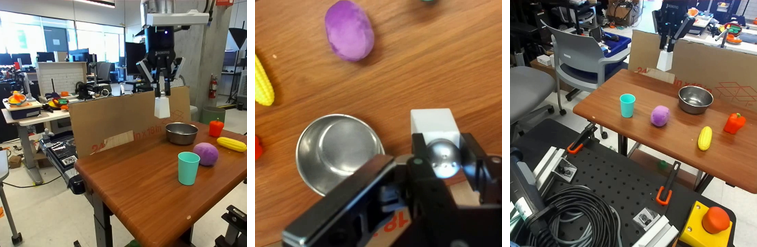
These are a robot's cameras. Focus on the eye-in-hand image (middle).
[request] Between the point at (x=407, y=112) and the point at (x=338, y=213), which is at greater depth?
[reply] the point at (x=407, y=112)
[request] Which is farther from the spot the photo was taken from, the point at (x=438, y=35) or the point at (x=291, y=117)?
[reply] the point at (x=291, y=117)
[request] At what distance from the camera does the silver bowl seen at (x=308, y=154) appear?
[reply] 37.6 cm
[request] Depth estimate for the point at (x=267, y=88), please.
[reply] 36.0 cm
